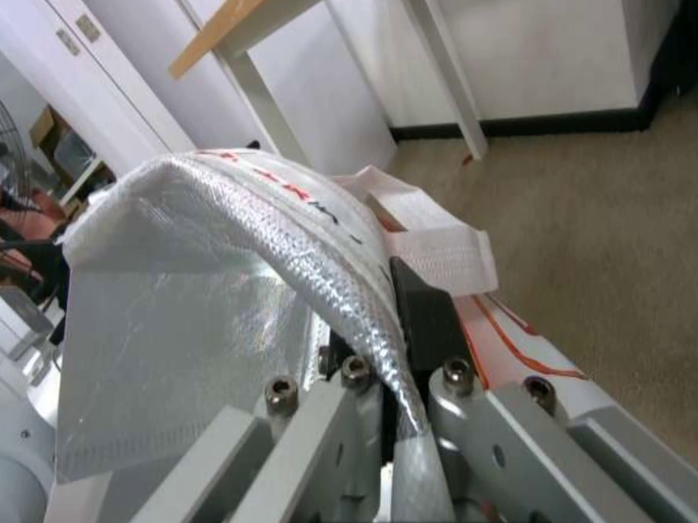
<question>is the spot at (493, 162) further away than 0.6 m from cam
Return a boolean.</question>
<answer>True</answer>
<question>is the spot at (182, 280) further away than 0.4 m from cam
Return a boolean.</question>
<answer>False</answer>
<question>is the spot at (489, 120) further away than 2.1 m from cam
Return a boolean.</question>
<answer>False</answer>
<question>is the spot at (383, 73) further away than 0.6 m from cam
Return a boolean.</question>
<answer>True</answer>
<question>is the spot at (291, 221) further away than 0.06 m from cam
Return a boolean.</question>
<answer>True</answer>
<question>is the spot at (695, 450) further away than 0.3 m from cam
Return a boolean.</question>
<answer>True</answer>
